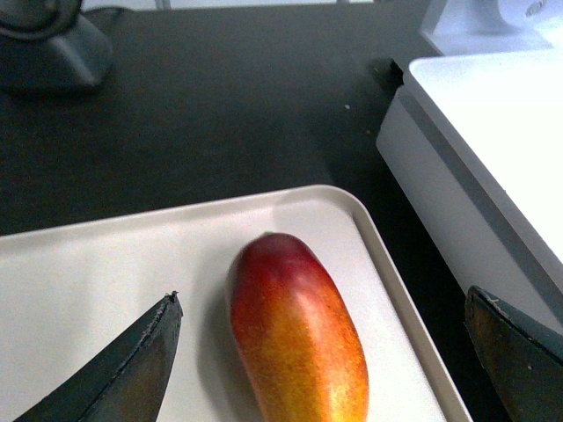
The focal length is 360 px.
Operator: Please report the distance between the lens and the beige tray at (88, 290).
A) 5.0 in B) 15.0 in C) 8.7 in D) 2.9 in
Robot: C
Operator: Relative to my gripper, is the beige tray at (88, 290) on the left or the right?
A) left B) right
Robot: A
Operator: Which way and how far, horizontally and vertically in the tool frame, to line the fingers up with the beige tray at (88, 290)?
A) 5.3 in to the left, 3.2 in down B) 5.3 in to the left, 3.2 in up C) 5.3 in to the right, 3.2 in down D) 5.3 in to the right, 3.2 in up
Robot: A
